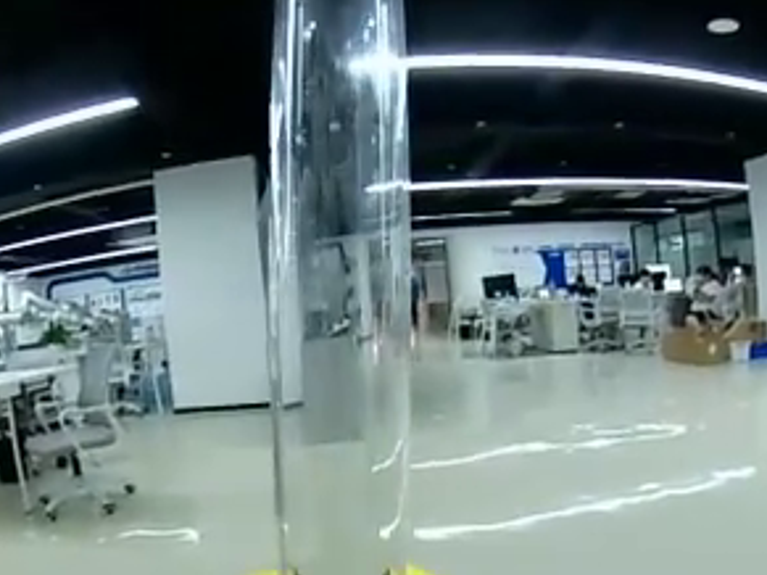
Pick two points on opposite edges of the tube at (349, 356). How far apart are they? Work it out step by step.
Actual size ≈ 2.1 cm
Opposite edges: (270, 356), (409, 356)
Apparent size = 409 − 270 = 139 px
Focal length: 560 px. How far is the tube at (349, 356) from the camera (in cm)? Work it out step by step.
Depth = focal length × actual size / apparent size = 560 × 2.1 / 139 = 8.5 cm
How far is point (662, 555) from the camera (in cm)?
182.7
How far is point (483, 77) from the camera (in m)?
3.869
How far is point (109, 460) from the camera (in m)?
3.580
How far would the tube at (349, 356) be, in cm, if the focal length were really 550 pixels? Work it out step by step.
Depth = focal length × actual size / apparent size = 550 × 2.1 / 139 = 8.3 cm
